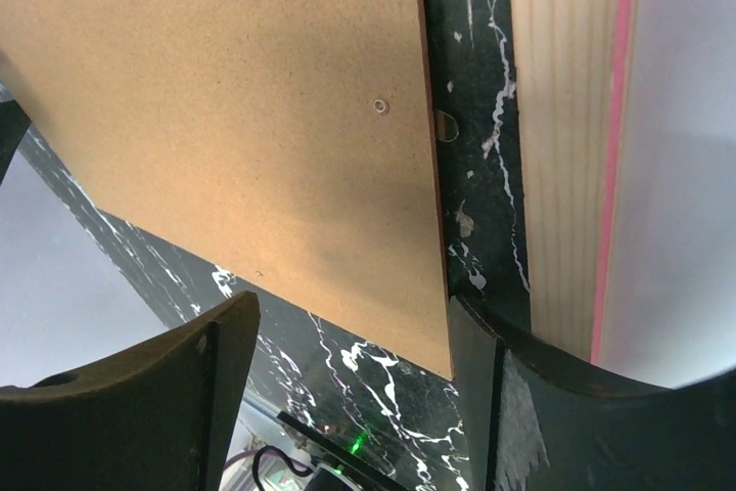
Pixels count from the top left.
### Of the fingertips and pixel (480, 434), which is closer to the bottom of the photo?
Pixel (480, 434) is closer to the bottom edge than the fingertips.

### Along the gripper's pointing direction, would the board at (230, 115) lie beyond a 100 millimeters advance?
nope

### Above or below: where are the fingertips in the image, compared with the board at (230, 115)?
The fingertips appear below the board at (230, 115) in the image.

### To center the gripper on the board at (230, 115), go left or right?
For the board at (230, 115), it's left.

